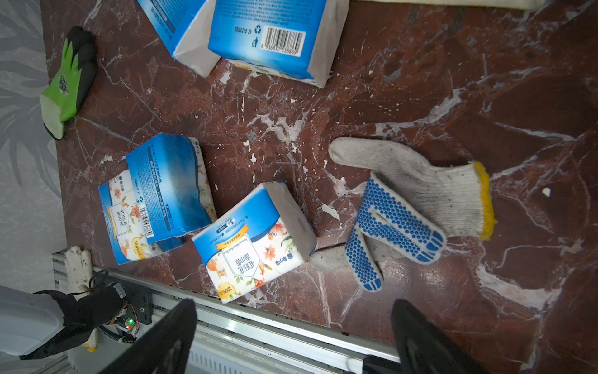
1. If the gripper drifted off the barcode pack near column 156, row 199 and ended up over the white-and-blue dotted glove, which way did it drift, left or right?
Right.
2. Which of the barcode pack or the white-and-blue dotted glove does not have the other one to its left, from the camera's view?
The barcode pack.
